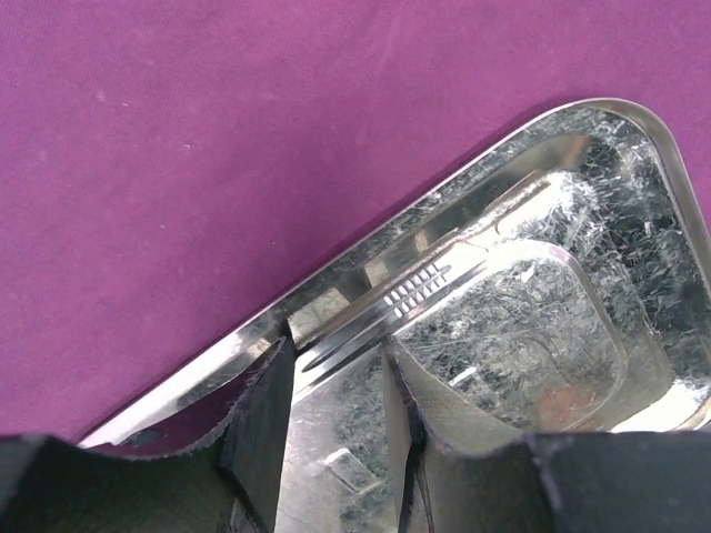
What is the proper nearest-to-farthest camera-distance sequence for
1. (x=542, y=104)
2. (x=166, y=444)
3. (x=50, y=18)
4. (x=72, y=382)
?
1. (x=166, y=444)
2. (x=50, y=18)
3. (x=542, y=104)
4. (x=72, y=382)

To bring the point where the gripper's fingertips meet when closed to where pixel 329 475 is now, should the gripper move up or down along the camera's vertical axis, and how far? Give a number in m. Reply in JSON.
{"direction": "down", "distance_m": 0.060}

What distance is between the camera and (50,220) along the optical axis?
0.124 m

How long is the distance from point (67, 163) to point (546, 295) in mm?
155

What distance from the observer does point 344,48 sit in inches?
4.49

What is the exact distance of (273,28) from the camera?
110 millimetres

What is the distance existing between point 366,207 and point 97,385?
11.1 centimetres

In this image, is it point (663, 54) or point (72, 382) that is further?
point (72, 382)

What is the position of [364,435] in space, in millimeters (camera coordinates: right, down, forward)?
(1, 65, 170)

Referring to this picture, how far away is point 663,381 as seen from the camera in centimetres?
17.5

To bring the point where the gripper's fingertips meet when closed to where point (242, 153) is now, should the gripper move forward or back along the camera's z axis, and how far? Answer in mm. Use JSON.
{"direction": "back", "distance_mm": 26}

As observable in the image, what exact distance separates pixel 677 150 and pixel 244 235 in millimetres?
138

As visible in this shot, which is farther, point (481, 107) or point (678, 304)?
point (678, 304)

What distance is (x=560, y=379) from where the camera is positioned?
0.552 ft

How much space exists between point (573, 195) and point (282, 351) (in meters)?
0.102

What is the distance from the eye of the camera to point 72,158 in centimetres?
11.8

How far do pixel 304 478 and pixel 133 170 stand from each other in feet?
0.435

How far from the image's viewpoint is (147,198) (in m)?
0.124

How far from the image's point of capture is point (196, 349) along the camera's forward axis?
0.146 m

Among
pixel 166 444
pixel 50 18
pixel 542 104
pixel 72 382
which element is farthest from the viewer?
pixel 72 382

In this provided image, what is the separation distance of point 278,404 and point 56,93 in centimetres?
9.9

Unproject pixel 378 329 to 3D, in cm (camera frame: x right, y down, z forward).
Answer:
(0.5, 2.0, 15.0)

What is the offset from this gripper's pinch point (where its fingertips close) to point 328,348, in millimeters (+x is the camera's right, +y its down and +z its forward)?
(-4, 3, 3)

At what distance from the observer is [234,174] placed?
0.408ft

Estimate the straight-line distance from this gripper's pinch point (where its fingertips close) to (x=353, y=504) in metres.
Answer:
0.086

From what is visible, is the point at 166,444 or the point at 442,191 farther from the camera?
the point at 442,191

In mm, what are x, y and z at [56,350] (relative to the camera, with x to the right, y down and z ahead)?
(-101, 26, 141)
